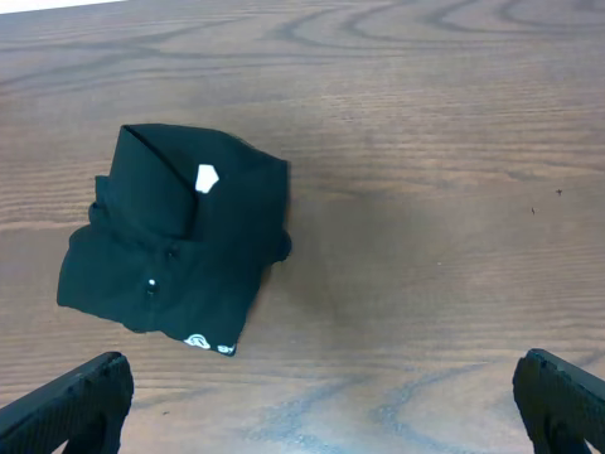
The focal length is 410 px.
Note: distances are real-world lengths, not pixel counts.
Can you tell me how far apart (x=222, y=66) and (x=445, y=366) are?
43.9 cm

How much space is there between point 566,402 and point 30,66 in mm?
692

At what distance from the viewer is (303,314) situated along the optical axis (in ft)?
1.304

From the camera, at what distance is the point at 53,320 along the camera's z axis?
0.422m

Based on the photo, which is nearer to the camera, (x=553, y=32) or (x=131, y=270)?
(x=131, y=270)

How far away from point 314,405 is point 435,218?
21.8 cm

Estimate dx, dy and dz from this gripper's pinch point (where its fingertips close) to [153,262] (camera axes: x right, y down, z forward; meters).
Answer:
(-0.135, -0.002, 0.272)

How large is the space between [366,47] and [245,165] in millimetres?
237

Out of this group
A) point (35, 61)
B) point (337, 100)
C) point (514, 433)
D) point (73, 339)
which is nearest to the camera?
point (514, 433)

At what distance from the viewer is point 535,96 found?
18.30 inches

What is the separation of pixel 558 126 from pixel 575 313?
21.2cm

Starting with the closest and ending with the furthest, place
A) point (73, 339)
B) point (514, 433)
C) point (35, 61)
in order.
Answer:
1. point (514, 433)
2. point (73, 339)
3. point (35, 61)

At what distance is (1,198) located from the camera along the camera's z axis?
0.487 metres

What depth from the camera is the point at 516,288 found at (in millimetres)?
385

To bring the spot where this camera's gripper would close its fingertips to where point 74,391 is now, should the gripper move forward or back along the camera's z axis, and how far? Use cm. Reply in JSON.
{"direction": "back", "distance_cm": 1.9}

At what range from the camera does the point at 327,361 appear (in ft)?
1.242

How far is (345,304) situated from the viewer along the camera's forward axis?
15.62 inches

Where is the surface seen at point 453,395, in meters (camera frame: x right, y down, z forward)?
(0.134, 0.150, 0.356)

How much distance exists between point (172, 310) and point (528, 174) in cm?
38.5

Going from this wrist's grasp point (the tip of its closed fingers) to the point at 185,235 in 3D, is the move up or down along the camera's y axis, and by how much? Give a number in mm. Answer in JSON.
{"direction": "up", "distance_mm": 26}

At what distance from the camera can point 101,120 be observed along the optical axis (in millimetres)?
517

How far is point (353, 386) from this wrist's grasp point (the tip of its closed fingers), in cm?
29.7

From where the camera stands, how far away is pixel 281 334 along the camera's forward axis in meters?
0.392

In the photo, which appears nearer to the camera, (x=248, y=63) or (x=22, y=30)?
(x=248, y=63)

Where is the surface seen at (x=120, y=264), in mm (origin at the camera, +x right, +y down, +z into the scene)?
(-161, 33, 371)

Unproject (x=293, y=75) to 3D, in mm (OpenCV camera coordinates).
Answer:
(-11, -190, 514)
